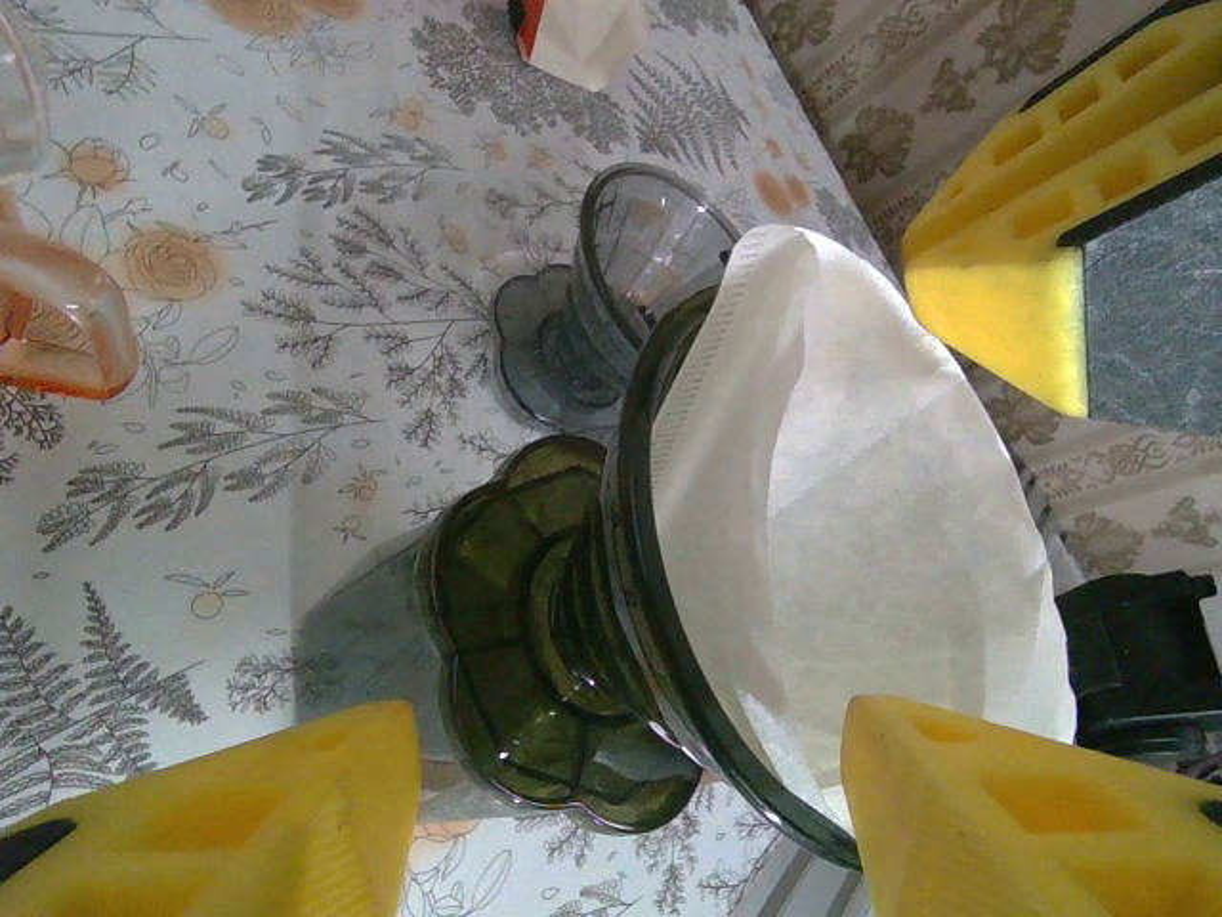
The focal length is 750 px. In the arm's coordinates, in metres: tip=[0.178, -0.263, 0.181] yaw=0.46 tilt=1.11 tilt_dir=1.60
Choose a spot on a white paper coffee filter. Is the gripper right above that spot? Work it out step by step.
White paper coffee filter: pixel (862, 497)
Where the gripper would land: (250, 810)
Offset right in the picture ≈ 0.073 m
Offset up in the picture ≈ 0.058 m
Picture right, in the arm's axes = (cos(yaw), sin(yaw)) = (cos(0.46), sin(0.46)) = (0.896, 0.444)
Picture up, in the arm's axes = (-sin(yaw), cos(yaw)) = (-0.444, 0.896)
Move = offset right · picture right + offset up · picture up = 0.073 · (0.896, 0.444) + 0.058 · (-0.444, 0.896) = (0.040, 0.084) m
New position = tip + move = (0.178, -0.263) + (0.040, 0.084) = (0.218, -0.179) m
Length of the move = √(0.040² + 0.084²) = 0.093 m
Lined up (within 0.02 m)? 0.093 ≥ 0.02, so no
